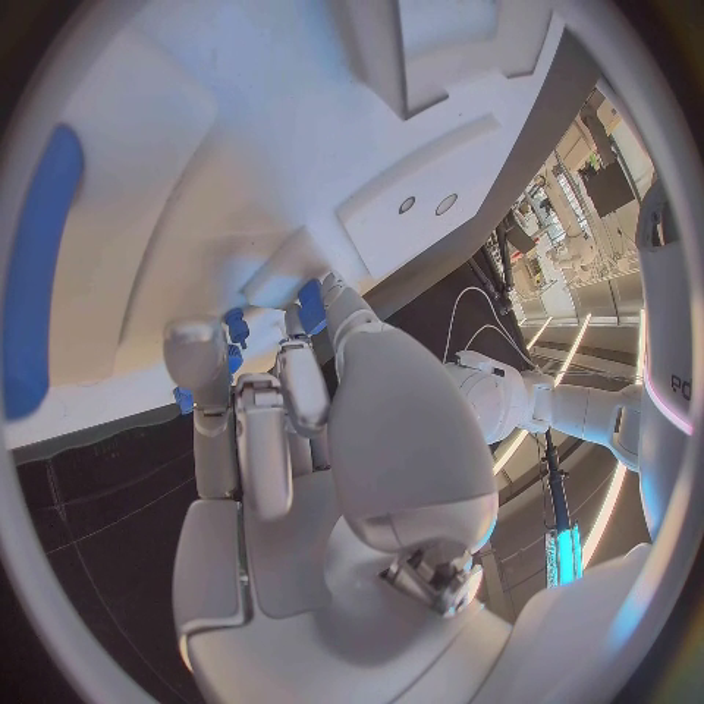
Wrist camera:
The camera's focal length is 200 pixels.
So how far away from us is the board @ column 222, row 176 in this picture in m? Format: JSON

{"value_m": 0.049}

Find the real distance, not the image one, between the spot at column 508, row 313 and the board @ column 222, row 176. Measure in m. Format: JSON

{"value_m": 0.829}

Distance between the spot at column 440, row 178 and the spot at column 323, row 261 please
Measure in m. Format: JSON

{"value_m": 0.090}

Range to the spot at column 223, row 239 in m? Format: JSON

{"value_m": 0.070}

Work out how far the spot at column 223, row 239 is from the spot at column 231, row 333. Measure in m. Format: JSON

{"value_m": 0.062}

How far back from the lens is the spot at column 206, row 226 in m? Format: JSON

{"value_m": 0.059}

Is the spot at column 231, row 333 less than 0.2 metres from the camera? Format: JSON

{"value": true}

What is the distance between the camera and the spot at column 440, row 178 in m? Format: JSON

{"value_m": 0.098}

